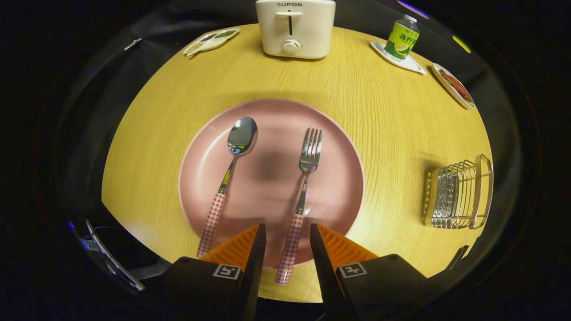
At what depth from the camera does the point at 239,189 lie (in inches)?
7.03

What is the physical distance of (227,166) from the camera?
0.610ft

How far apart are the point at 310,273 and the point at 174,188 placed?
0.23 meters

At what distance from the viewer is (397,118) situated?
0.20 m

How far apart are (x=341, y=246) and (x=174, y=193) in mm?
225

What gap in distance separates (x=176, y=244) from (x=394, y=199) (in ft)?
1.05

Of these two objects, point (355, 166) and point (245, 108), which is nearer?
point (355, 166)

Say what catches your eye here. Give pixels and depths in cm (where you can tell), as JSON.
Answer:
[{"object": "plate", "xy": [344, 143], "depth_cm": 16.7}, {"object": "tabletop", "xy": [169, 104], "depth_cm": 23.9}, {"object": "holder", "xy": [458, 194]}, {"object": "spoon", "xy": [229, 172], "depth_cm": 17.5}, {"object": "fork", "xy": [301, 197], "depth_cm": 16.2}]

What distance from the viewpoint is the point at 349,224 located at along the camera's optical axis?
0.14 meters

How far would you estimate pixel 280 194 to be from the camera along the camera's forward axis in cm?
17.4

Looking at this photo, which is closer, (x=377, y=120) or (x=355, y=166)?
(x=355, y=166)

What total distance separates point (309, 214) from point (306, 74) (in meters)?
0.24

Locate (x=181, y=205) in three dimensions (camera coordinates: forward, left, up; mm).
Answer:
(151, 123, -60)

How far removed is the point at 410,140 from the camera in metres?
0.18

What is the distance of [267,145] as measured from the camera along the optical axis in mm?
191

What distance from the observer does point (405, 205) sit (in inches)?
6.29

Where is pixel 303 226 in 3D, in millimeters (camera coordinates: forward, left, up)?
(160, -19, -83)

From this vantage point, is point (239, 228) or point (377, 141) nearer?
point (239, 228)
